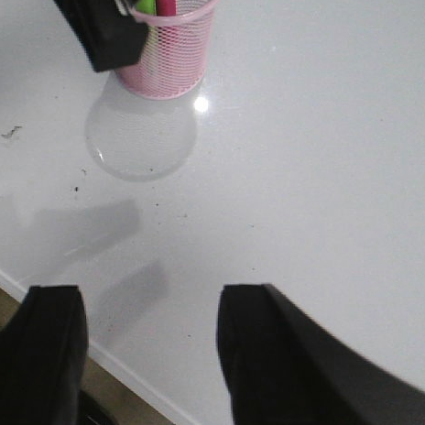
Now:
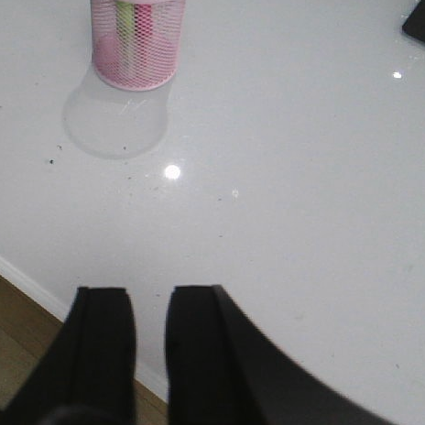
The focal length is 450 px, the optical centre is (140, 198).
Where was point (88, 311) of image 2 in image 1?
on the gripper
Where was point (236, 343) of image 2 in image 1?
on the gripper
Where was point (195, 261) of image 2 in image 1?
hidden
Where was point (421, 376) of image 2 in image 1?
out of view
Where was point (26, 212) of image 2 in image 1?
[54, 246]
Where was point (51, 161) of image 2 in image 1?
[76, 188]
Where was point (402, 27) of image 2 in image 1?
out of view
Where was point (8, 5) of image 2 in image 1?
[20, 1]
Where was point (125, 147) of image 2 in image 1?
[151, 168]
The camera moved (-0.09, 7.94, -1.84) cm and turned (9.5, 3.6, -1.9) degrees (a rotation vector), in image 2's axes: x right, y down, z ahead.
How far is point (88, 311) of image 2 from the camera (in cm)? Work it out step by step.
Match in image 1: it moves with the camera, so can't triangulate
Estimated depth ≈ 10.2 cm
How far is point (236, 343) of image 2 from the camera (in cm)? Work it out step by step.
Match in image 1: it moves with the camera, so can't triangulate
Estimated depth ≈ 8.9 cm
